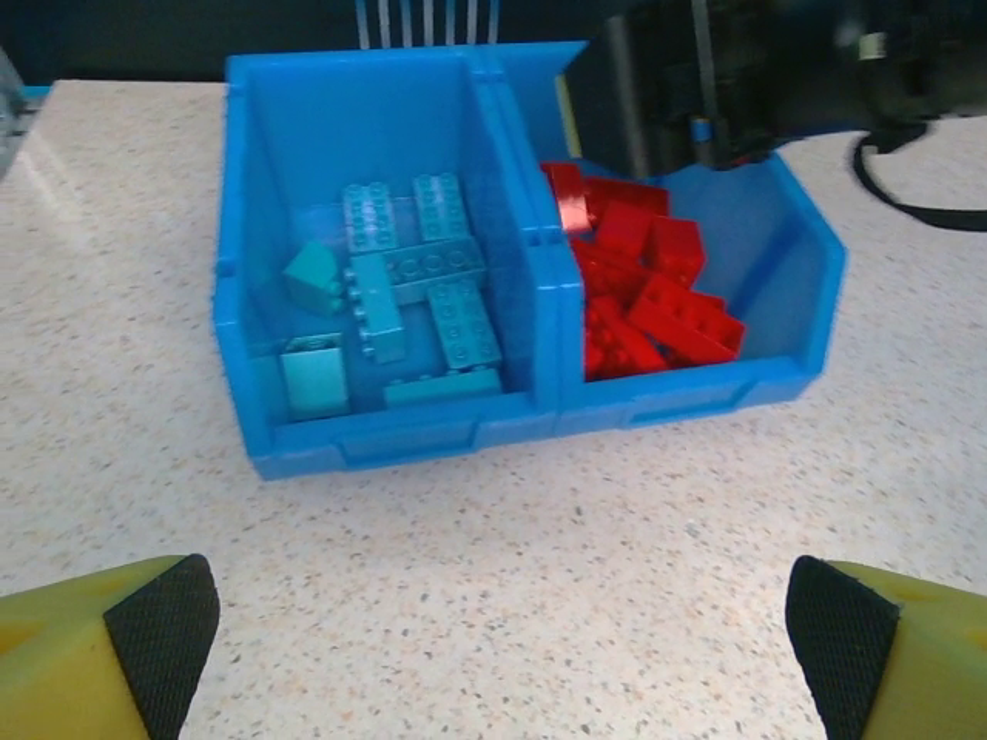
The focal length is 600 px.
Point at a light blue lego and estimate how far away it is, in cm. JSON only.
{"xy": [443, 222], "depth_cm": 41.6}
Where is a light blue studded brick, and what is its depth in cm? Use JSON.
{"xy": [468, 338], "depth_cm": 36.4}
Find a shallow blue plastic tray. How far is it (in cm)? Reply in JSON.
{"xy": [327, 122], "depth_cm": 38.8}
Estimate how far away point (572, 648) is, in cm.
29.5
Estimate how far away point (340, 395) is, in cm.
33.6
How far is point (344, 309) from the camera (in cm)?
38.8
